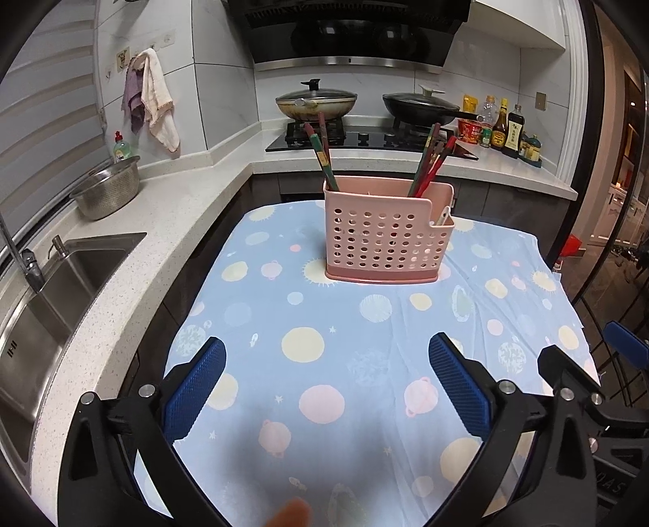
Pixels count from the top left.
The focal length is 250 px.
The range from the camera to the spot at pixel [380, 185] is 342 millimeters.
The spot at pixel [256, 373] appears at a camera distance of 269 millimeters.
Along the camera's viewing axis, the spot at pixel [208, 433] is 207 millimeters out.
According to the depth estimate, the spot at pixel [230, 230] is 581 millimeters from the camera.
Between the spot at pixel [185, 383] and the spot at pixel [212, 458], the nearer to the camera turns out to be the spot at pixel [185, 383].
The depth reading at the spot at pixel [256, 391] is 252 millimeters.
